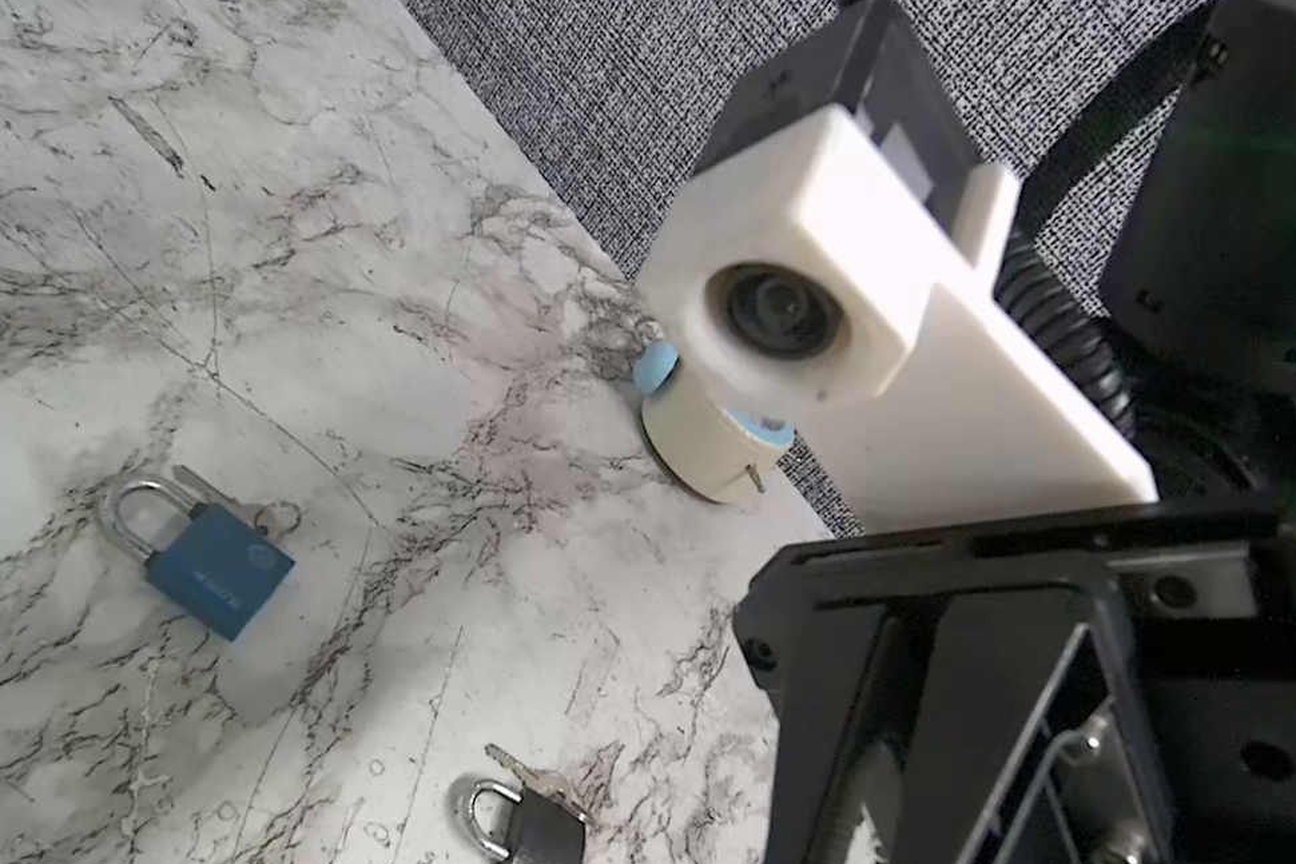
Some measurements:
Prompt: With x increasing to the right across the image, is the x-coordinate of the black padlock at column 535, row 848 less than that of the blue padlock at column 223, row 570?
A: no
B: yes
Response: A

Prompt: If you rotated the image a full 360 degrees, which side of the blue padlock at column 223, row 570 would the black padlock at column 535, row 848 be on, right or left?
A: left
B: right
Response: B

